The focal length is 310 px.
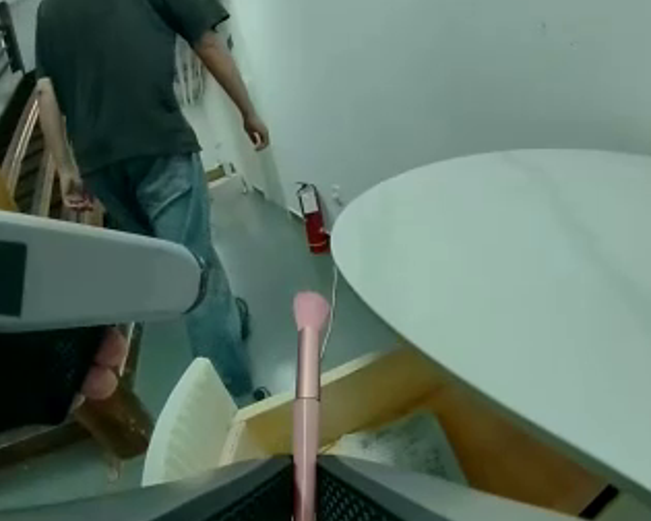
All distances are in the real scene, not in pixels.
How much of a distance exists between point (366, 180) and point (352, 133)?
0.212 m

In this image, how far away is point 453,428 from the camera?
0.302 metres

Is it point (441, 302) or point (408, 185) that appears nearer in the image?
point (441, 302)

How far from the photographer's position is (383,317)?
0.142 m

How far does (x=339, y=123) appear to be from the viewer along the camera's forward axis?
54.53 inches

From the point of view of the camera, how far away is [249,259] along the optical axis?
7.333 ft

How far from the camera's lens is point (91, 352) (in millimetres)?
105

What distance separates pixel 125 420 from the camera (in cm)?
92.2

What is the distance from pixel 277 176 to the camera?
2875 mm

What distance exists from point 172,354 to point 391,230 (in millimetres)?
1507

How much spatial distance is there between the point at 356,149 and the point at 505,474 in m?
1.292

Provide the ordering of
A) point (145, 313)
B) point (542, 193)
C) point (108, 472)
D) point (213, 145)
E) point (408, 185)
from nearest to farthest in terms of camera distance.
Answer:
point (145, 313) < point (542, 193) < point (408, 185) < point (108, 472) < point (213, 145)

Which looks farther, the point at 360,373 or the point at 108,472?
the point at 108,472

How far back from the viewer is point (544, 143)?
55.5cm

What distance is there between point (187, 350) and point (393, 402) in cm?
134.3

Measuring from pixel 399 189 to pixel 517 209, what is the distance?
14.4cm

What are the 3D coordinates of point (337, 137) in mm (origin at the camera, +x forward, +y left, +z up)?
(1458, -60, 583)

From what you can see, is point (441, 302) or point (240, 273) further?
point (240, 273)

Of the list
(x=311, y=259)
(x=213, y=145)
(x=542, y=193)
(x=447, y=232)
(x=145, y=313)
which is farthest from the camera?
(x=213, y=145)

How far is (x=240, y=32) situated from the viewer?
7.645 ft

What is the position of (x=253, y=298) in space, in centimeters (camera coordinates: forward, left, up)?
(174.1, 41.3, -21.4)

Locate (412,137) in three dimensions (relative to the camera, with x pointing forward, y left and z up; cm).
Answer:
(96.0, -27.2, 39.1)

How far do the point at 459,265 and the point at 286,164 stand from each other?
2425 mm
